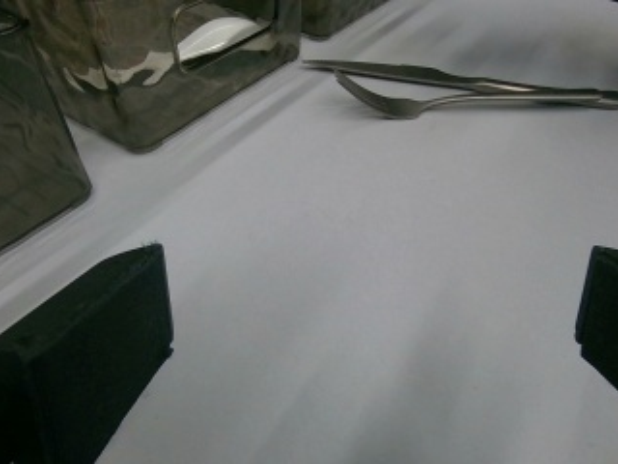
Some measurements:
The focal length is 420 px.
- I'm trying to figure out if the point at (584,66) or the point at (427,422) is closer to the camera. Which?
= point at (427,422)
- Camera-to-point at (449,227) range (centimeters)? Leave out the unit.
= 19.7
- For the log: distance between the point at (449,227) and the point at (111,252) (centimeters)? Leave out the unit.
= 15.1
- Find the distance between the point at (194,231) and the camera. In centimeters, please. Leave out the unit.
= 19.1
